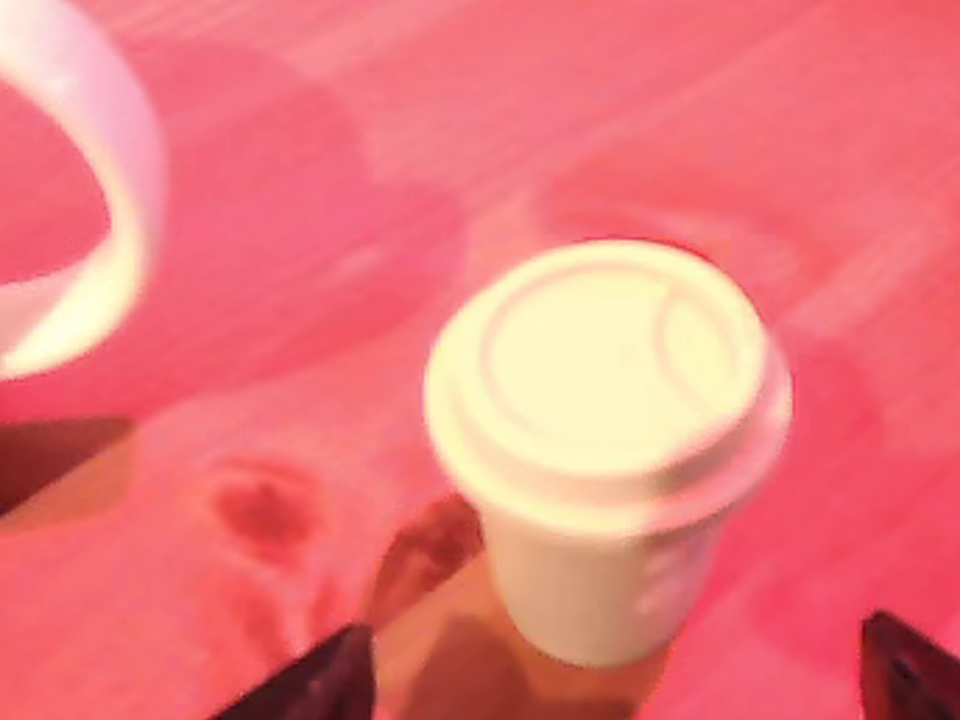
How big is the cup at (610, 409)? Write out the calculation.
True span ≈ 4.2 cm
Endpoints: (540, 254), (696, 598)
Span in the image = √((696 − 540)² + (598 − 254)²) = 378 px
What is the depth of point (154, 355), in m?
0.179
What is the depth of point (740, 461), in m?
0.120
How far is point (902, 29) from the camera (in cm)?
23.4
